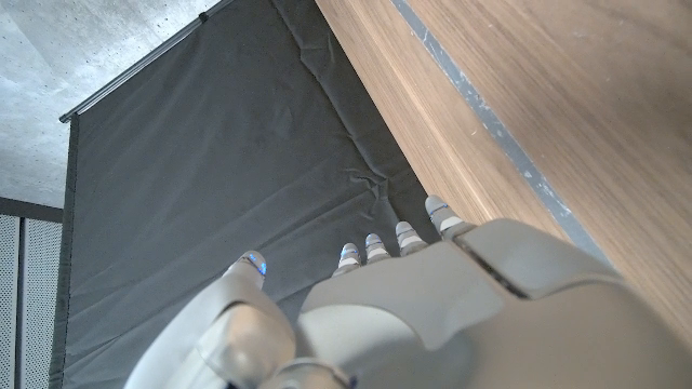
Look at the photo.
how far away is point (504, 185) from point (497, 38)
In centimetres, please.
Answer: I get 11.8 centimetres.
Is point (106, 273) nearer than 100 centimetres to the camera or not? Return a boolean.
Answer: true
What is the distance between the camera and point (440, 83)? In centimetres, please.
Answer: Around 25.3 centimetres.
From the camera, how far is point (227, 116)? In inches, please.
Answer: About 25.0 inches.
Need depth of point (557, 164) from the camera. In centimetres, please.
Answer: 15.9 centimetres, roughly.
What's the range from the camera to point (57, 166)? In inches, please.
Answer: 40.3 inches or so.
